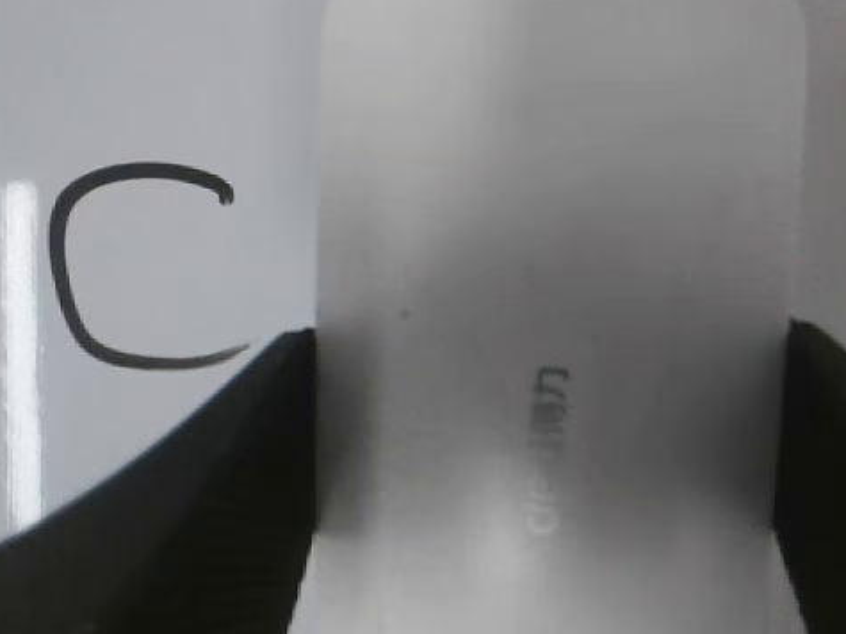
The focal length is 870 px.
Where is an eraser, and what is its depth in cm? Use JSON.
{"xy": [556, 219], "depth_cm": 10.8}
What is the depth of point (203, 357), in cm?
19.7
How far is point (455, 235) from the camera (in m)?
0.108
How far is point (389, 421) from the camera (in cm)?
11.0
